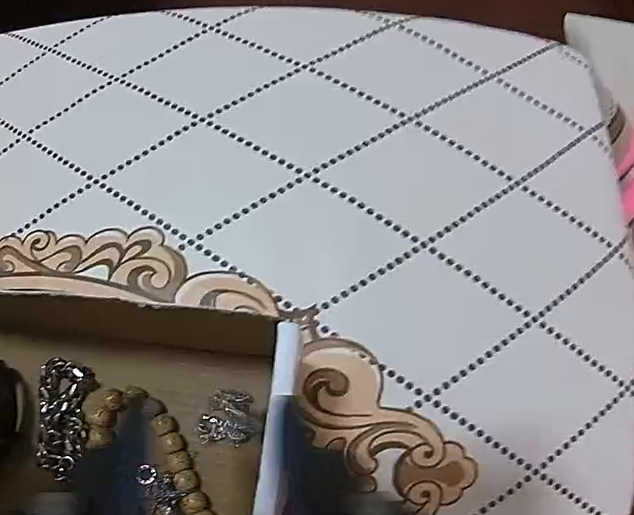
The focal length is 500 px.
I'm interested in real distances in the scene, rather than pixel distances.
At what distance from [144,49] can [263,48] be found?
0.071 meters

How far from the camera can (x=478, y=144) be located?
0.243m

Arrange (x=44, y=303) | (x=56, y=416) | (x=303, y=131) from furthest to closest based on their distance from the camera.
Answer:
(x=303, y=131) → (x=56, y=416) → (x=44, y=303)

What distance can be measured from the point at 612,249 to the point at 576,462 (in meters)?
0.106

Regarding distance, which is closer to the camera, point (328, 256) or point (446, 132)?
point (328, 256)

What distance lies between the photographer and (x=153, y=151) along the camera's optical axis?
0.240 m

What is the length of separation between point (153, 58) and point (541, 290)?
240 millimetres

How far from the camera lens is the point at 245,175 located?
235mm

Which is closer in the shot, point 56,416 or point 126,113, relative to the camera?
point 56,416

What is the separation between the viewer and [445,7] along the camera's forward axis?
0.867 m

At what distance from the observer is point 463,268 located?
0.221 meters

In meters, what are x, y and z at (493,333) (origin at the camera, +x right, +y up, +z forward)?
(0.080, -0.032, 0.212)

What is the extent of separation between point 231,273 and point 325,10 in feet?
0.557

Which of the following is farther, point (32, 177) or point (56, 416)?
point (32, 177)

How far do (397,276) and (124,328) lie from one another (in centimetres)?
11.8

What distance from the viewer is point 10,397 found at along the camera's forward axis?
180 mm

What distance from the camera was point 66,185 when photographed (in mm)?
233

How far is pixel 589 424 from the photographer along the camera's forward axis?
0.199 m

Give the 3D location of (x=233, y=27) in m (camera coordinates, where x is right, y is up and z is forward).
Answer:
(-0.044, 0.135, 0.267)

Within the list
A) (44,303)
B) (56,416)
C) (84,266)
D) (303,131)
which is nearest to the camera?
(44,303)

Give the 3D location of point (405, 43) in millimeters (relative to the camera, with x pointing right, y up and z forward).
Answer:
(55, 121, 264)

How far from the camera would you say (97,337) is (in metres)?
0.197

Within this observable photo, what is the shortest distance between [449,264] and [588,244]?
0.080 meters
